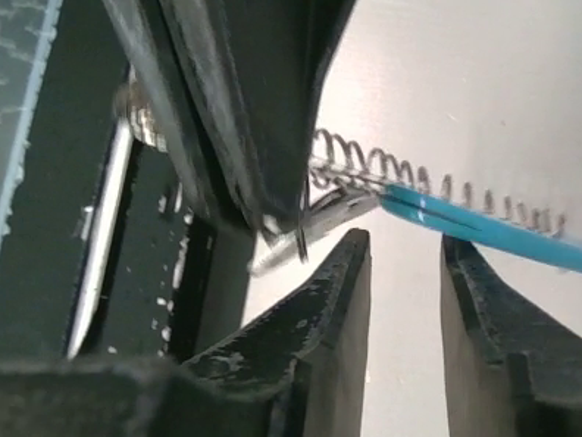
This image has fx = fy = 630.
Relative to the camera, pixel (x=570, y=221) sits at a depth of 28 cm.
A straight line from pixel (x=80, y=231) to pixel (x=188, y=295) would be 8 cm long.
Pixel (x=570, y=221) and pixel (x=71, y=49) sit about 31 cm from each other.
